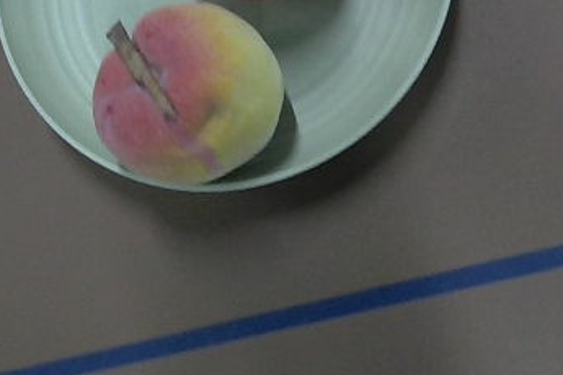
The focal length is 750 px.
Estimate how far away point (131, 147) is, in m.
0.309
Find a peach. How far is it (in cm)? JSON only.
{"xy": [185, 118], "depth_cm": 30.0}
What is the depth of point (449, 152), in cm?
35.9
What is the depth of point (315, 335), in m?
0.361
